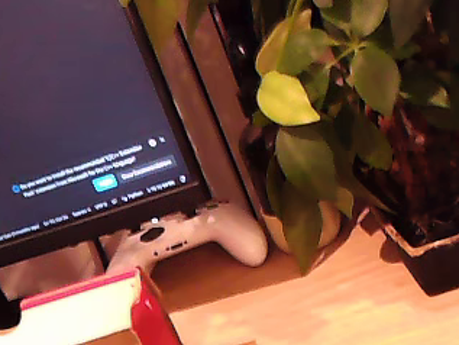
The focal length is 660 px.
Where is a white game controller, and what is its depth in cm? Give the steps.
Location: (220, 222)
Endpoints: (123, 240), (262, 232)
Size in the image = √((262 − 123)² + (240 − 232)²) = 139 px
Actual size ≈ 13.5 cm
Depth = focal length × actual size ÷ size in the image = 660 × 13.5 ÷ 139 = 64.1 cm
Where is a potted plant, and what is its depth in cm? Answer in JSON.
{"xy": [449, 41], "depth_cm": 40.5}
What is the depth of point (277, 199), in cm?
52.5
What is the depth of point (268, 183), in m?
0.516
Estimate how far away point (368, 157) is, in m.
0.455
